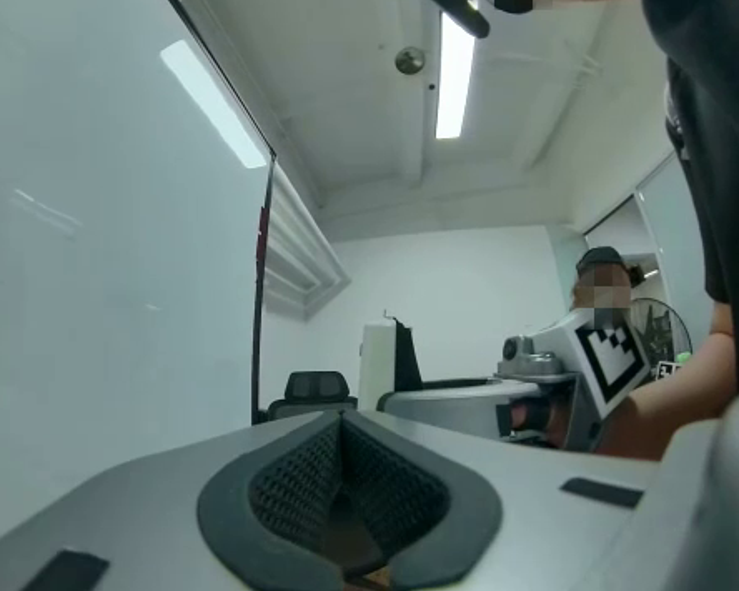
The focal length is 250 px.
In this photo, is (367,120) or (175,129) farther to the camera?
(367,120)

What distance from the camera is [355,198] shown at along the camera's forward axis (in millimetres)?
3432

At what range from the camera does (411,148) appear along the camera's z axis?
2.768 m

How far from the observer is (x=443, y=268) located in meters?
2.875

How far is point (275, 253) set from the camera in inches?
85.41

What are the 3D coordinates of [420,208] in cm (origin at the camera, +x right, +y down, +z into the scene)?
(67.5, -113.3, 319.8)

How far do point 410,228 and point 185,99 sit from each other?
3032 mm

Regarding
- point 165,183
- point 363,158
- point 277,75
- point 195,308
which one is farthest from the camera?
point 363,158

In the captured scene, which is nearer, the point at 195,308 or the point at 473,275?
the point at 195,308

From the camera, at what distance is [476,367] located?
248.6 centimetres

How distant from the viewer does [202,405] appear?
29.2 centimetres

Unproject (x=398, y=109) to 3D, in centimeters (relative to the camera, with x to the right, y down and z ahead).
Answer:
(33.9, -192.9, 227.0)

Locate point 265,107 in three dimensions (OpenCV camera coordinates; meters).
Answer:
(-0.961, -1.834, 1.965)

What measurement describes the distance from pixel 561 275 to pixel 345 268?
101.57 inches

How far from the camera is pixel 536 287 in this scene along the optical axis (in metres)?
2.601

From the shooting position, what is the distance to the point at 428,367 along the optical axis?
2568 millimetres

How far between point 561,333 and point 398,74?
8.709ft

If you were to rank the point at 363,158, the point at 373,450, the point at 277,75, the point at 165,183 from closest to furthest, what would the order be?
the point at 373,450
the point at 165,183
the point at 277,75
the point at 363,158

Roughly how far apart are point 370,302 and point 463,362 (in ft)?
3.985

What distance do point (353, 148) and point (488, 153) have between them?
5.921 ft

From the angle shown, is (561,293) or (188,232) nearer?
(188,232)

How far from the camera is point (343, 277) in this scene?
116.15 inches

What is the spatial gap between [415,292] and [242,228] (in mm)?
2541
